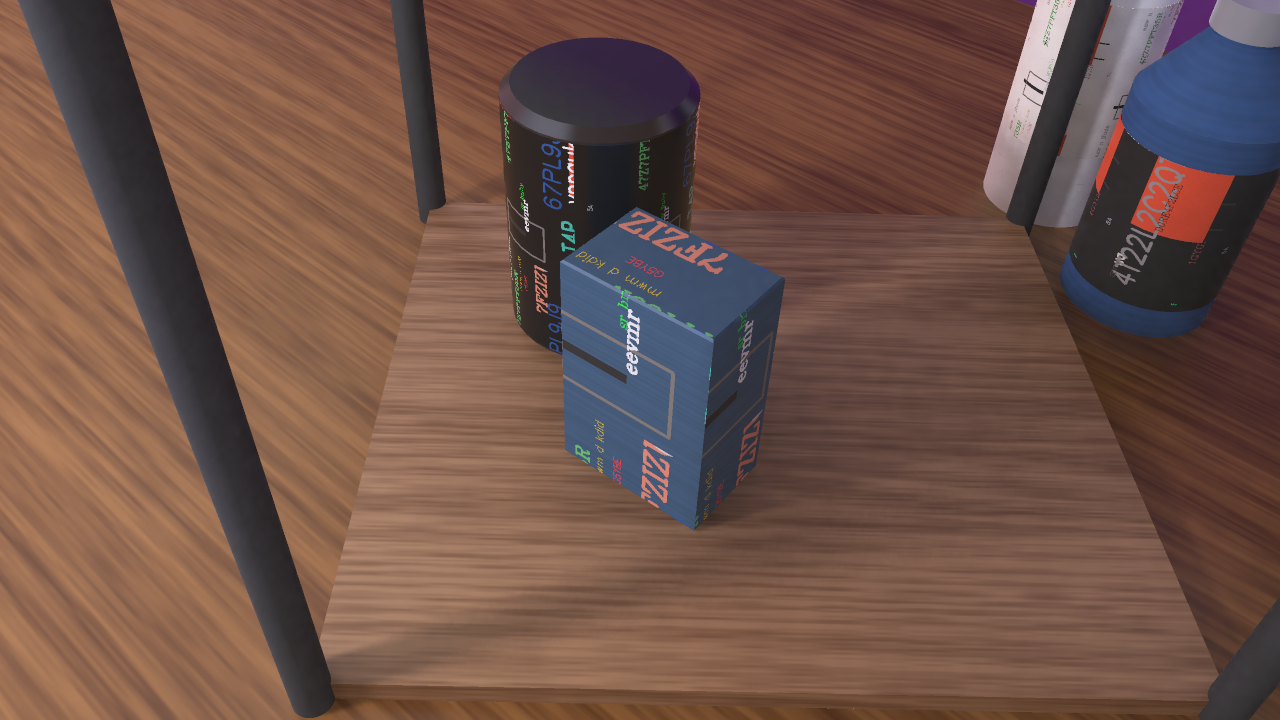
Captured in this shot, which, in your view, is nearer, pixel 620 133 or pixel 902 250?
pixel 620 133

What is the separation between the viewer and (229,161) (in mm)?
553

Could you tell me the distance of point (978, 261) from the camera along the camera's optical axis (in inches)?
19.49

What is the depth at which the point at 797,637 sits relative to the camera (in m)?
0.346

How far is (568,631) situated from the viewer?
1.132 ft

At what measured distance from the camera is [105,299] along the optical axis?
47.1cm

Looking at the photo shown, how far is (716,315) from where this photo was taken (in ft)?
1.055

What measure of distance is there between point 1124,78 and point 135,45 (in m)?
0.551

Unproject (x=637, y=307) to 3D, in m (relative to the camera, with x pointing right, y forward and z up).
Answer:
(-0.001, 0.327, 0.016)

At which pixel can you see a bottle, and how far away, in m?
[1182, 178], 0.422 m

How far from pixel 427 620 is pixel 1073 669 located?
209 millimetres

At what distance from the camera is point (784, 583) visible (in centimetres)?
36.1

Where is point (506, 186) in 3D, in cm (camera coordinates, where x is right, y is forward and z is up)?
(-5.1, 40.5, 6.6)

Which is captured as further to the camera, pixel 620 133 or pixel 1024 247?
pixel 1024 247

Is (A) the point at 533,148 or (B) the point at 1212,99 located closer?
(A) the point at 533,148

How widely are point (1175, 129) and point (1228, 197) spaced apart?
37 millimetres

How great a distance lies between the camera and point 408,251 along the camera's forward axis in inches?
19.78

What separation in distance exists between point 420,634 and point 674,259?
14.6cm
